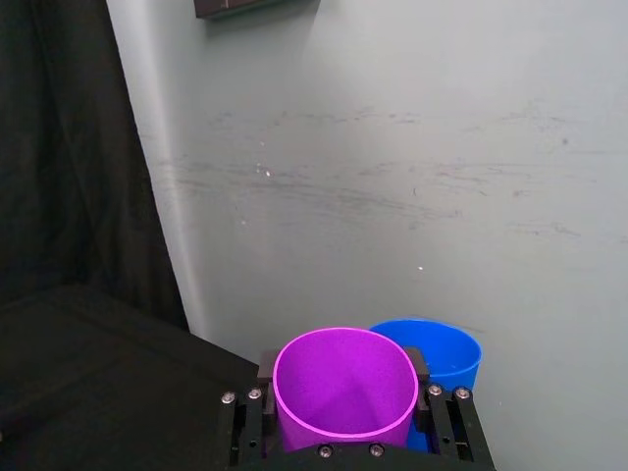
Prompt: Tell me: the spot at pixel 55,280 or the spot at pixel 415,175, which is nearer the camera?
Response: spot at pixel 415,175

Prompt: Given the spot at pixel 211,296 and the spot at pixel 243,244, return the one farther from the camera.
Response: spot at pixel 211,296

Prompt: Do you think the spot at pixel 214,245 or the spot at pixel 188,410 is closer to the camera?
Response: spot at pixel 188,410

